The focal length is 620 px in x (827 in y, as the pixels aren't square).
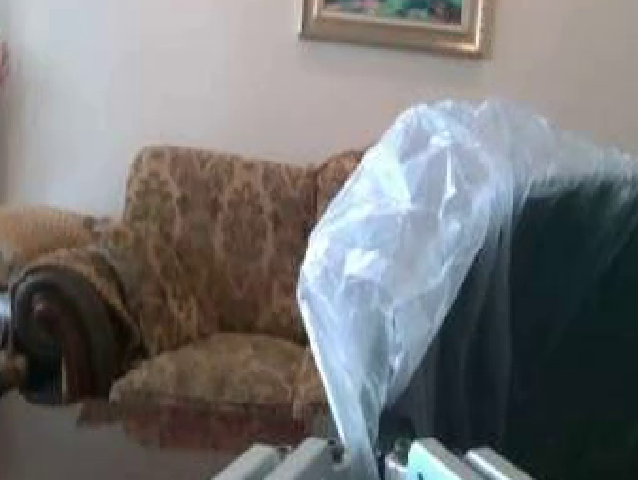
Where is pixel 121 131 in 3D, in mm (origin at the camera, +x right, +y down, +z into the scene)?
(-870, -361, 2699)

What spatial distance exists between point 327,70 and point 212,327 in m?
0.98

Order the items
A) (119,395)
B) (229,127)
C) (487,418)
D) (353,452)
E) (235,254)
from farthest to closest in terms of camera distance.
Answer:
(229,127) → (235,254) → (119,395) → (487,418) → (353,452)

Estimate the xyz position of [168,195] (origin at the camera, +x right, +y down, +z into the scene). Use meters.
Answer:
(-0.586, -0.133, 2.390)

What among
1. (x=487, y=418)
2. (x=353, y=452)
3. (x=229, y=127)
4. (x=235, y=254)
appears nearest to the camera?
(x=353, y=452)

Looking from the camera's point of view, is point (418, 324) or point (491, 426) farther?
point (491, 426)

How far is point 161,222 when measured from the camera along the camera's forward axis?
237.5 centimetres

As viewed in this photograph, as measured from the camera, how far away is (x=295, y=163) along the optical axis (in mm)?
2682

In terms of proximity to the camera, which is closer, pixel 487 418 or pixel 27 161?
pixel 487 418

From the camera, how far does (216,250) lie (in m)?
2.37

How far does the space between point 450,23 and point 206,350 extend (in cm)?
148.6

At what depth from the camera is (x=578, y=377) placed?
0.812 feet

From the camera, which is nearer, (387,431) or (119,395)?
(387,431)

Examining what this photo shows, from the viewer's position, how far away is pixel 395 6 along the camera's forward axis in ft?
8.65

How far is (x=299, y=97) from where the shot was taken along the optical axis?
8.779 ft

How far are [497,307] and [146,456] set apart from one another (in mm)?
1076

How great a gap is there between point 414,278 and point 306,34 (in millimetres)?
2546

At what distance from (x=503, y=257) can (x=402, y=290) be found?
2.16 inches

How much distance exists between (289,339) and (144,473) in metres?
1.23

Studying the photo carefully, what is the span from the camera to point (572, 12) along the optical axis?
2626 mm

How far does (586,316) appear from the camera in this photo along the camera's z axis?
244 millimetres

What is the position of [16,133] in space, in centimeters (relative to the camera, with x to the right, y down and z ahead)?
(-134.0, -35.6, 270.9)

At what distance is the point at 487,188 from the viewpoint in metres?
0.21
